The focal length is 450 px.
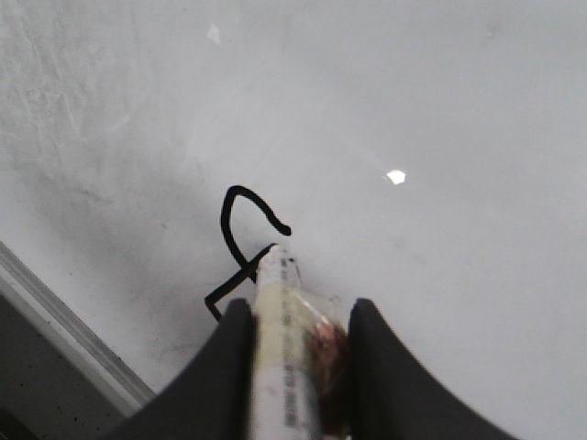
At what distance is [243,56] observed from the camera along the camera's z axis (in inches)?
6.89

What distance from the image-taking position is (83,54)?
0.640 feet

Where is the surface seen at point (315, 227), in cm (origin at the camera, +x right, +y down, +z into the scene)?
(0.8, 0.7, 17.8)

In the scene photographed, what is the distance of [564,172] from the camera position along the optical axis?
0.15 metres

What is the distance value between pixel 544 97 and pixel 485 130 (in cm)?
2.0

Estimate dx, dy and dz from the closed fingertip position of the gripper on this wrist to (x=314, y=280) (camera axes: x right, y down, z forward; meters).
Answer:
(0.006, -0.003, 0.065)

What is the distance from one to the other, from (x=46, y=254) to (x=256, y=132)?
0.404 ft

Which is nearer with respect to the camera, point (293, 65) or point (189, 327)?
point (293, 65)

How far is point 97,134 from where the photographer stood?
199 millimetres

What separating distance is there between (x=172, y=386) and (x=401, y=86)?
0.415 feet

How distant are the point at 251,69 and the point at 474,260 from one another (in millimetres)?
110

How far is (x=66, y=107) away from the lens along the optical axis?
202 millimetres

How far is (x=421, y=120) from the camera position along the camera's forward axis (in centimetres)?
16.1

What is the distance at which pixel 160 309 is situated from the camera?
0.674ft

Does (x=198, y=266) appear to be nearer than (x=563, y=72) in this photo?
No

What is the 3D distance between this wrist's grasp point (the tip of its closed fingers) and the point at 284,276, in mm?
20

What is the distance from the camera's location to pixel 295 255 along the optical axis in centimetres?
18.3

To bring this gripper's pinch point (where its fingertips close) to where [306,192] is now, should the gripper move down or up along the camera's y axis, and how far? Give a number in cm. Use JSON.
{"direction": "up", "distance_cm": 3.9}

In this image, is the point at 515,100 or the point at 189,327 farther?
the point at 189,327

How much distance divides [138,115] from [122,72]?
1.9cm

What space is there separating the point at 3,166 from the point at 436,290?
20.5cm

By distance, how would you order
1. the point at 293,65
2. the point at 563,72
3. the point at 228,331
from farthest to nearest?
the point at 293,65 > the point at 563,72 > the point at 228,331

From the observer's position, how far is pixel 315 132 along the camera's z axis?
17.2 centimetres

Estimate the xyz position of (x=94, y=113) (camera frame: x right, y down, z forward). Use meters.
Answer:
(-0.088, -0.043, 0.198)

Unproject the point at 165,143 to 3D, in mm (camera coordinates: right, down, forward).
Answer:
(-56, -28, 191)

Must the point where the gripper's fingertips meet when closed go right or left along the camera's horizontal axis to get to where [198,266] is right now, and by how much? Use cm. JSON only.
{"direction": "left", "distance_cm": 4.4}

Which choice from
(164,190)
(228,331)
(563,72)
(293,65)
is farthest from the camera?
(164,190)
